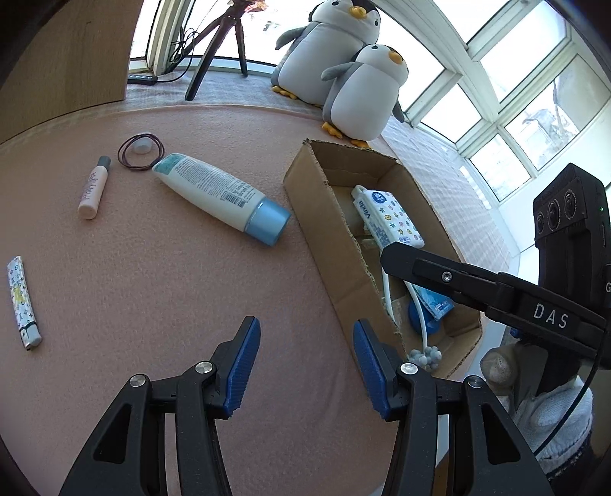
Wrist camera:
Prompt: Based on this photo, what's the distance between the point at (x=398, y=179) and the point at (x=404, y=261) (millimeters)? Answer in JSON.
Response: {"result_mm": 226}

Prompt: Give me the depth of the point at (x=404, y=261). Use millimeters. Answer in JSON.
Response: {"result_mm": 141}

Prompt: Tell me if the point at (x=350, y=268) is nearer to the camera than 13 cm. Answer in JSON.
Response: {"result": false}

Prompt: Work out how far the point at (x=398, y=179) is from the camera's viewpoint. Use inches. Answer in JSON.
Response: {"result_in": 12.5}

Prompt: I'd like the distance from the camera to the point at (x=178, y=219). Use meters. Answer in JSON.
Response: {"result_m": 0.190}

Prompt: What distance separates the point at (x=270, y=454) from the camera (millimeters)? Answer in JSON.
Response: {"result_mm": 134}

